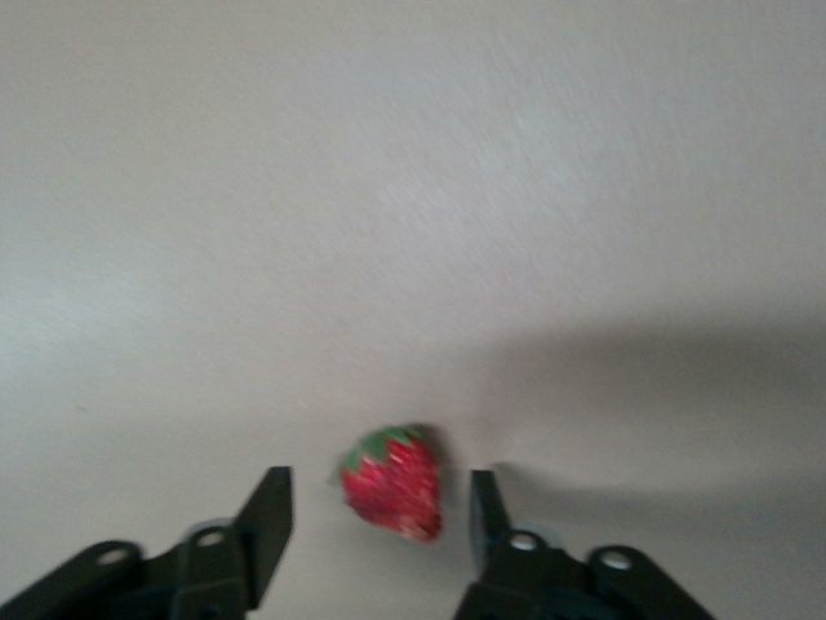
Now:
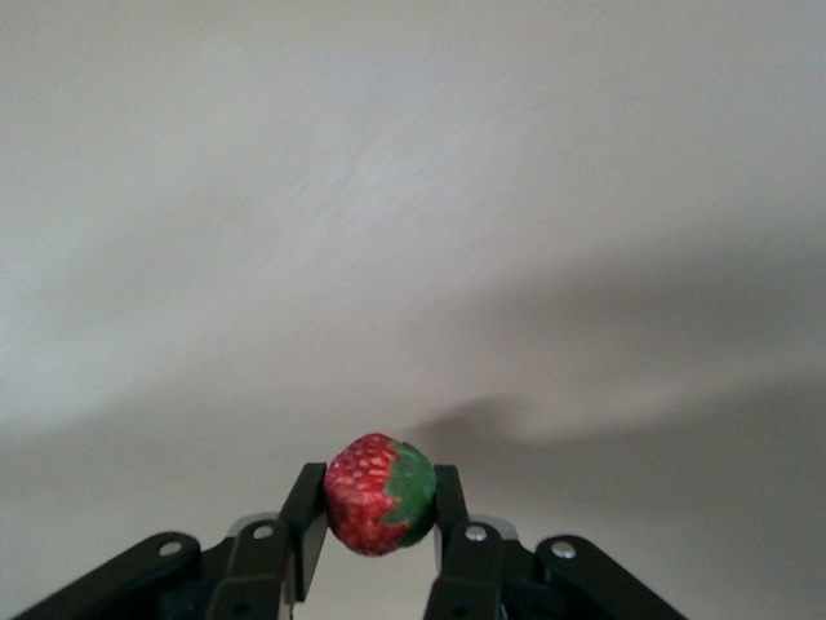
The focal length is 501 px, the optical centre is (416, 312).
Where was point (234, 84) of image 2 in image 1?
out of view
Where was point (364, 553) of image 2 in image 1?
moved
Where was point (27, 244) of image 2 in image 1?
out of view
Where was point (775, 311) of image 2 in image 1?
out of view
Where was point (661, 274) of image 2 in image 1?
out of view
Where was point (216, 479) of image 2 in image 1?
[727, 238]
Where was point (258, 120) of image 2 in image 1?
out of view
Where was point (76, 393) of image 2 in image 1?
[478, 115]
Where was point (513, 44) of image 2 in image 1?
out of view
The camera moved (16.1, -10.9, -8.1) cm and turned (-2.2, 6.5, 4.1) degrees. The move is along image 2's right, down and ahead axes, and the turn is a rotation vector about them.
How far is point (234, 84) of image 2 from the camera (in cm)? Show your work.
Match in image 1: out of view, so can't triangulate
Depth by eye ≈ 19.8 cm
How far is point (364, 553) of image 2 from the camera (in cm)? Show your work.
Match in image 1: it moved, so can't triangulate
Depth by eye ≈ 13.3 cm
